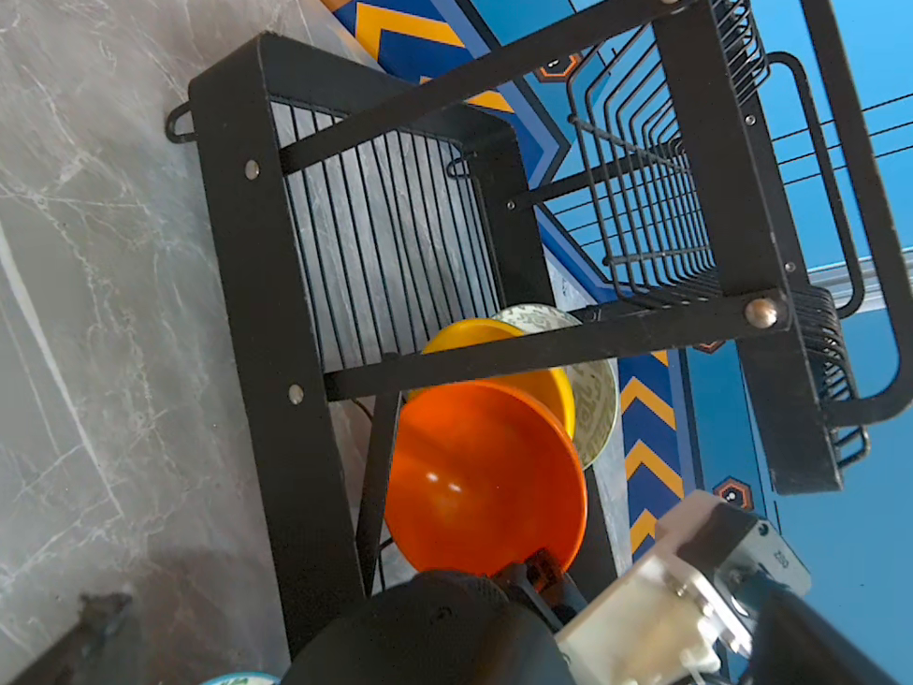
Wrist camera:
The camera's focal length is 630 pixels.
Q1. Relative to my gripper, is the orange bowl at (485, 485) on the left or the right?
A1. Right

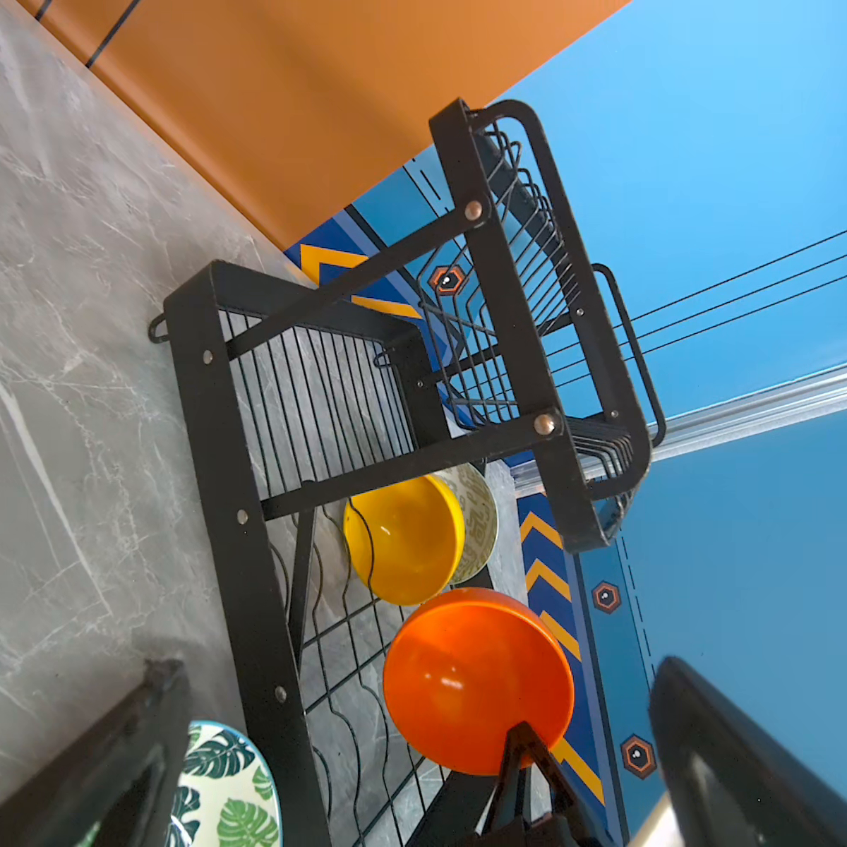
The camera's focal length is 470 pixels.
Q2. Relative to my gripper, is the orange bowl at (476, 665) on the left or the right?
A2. Right

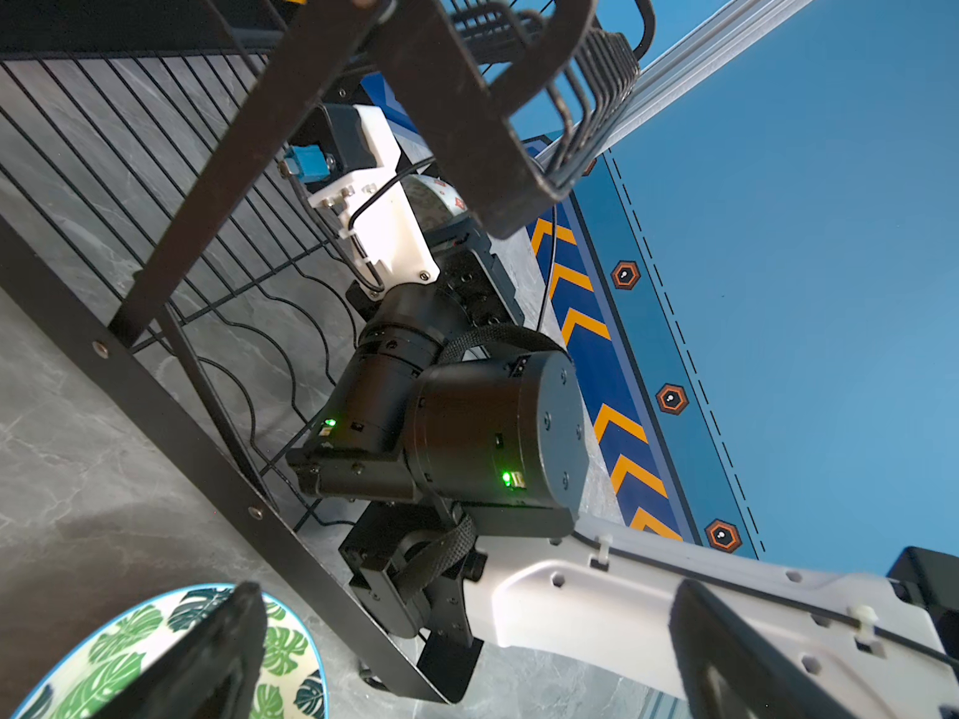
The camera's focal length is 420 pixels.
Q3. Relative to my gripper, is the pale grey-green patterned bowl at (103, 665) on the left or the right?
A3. Left

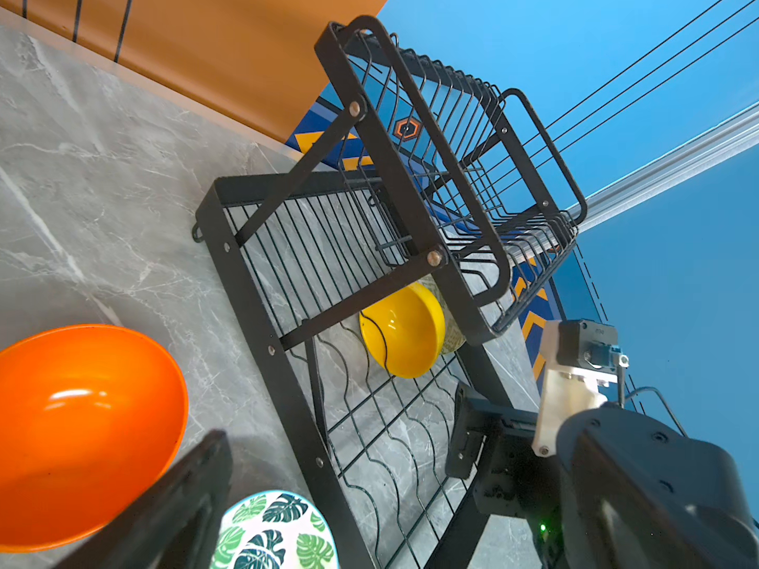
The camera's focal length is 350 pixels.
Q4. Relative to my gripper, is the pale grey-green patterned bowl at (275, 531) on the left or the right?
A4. Left

